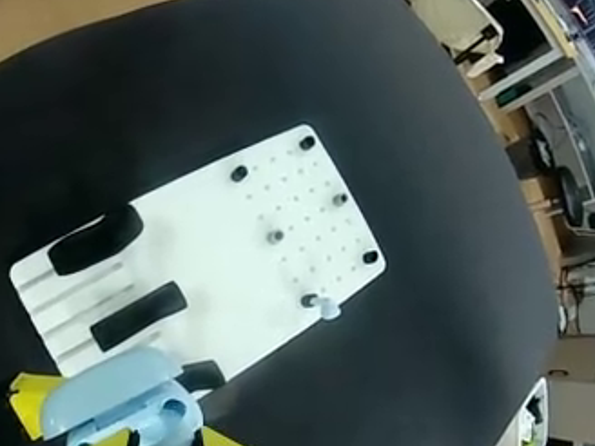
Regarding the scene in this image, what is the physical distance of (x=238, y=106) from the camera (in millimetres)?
348

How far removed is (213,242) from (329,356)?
0.472 feet

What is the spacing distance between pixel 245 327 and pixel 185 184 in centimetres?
12.3

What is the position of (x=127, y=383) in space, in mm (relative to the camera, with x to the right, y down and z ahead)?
(-47, 45, 94)

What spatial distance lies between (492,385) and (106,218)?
1.641ft

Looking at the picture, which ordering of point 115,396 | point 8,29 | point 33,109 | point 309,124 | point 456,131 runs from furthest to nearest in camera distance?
point 8,29 > point 456,131 > point 309,124 > point 33,109 > point 115,396

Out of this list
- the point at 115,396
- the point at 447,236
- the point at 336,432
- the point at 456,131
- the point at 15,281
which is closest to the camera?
the point at 115,396

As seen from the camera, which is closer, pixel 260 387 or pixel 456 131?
pixel 260 387

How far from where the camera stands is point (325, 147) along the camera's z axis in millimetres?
381

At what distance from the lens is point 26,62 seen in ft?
0.872

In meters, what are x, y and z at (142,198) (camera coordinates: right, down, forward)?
(-0.117, -0.021, 0.277)

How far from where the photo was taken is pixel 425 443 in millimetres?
367

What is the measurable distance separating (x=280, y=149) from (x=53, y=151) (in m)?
0.195

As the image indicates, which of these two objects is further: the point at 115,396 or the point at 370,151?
the point at 370,151

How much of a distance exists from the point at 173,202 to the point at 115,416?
0.687ft

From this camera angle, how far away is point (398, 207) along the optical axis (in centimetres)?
40.9

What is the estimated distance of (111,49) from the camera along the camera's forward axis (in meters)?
0.306

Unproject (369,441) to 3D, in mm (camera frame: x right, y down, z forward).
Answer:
(84, 205, 331)

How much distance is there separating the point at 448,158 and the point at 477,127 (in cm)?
13.0

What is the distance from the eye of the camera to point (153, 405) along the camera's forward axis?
0.099 m

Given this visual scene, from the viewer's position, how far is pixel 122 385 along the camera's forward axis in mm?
93

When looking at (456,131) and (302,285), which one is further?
(456,131)

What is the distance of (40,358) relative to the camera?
0.216 m
